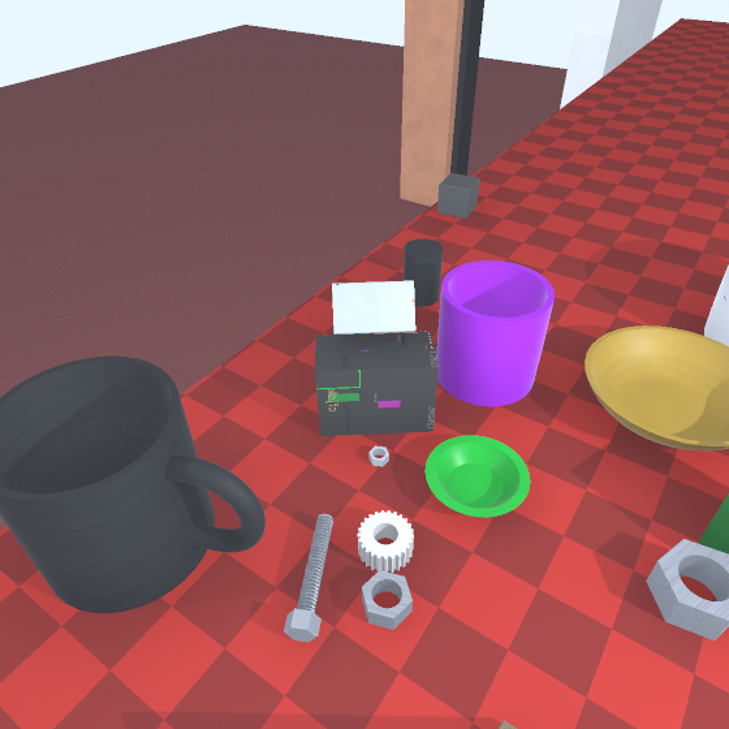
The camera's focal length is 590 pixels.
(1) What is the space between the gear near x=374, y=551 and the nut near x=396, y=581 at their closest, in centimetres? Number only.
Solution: 0.5
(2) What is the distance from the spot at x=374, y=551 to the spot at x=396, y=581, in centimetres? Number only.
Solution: 1.6
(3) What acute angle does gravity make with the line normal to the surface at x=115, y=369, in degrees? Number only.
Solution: 90
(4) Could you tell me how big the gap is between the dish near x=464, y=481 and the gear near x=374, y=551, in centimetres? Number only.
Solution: 2.0
